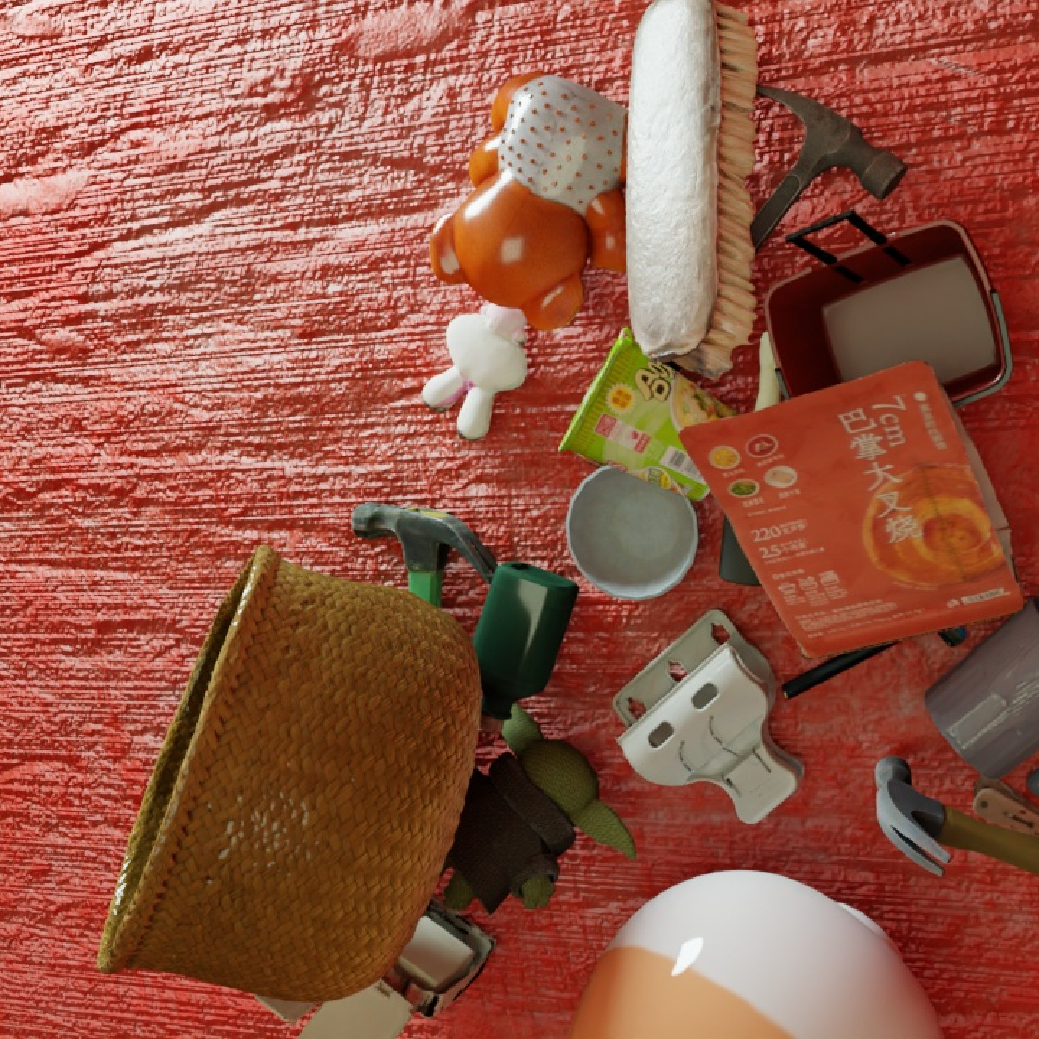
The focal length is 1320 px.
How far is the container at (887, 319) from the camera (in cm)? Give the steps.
Opposite edges: (764, 310), (1003, 310)
Physical span parallel to the image plane ~ 15.3 cm
Apparent span = 1003 - 764 = 239 px
Depth = focal length * physical span / apparent span = 1320 * 15.3 / 239 = 84.5 cm
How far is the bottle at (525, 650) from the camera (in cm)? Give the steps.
Opposite edges: (541, 568), (491, 716)
Physical span parallel to the image plane ~ 12.3 cm
Apparent span = sqrt((541 - 491)**2 + (716 - 568)**2) = 156 px
Depth = focal length * physical span / apparent span = 1320 * 12.3 / 156 = 104.1 cm
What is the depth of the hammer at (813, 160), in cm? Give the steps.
Opposite edges: (835, 110), (632, 469)
Physical span parallel to the image plane ~ 30.3 cm
Apparent span = sqrt((835 - 632)**2 + (469 - 110)**2) = 412 px
Depth = focal length * physical span / apparent span = 1320 * 30.3 / 412 = 97.1 cm
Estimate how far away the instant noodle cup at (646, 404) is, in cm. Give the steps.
Opposite edges: (563, 436), (709, 493)
Physical span parallel to the image plane ~ 11.1 cm
Apparent span = sqrt((709 - 563)**2 + (493 - 436)**2) = 157 px
Depth = focal length * physical span / apparent span = 1320 * 11.1 / 157 = 93.3 cm
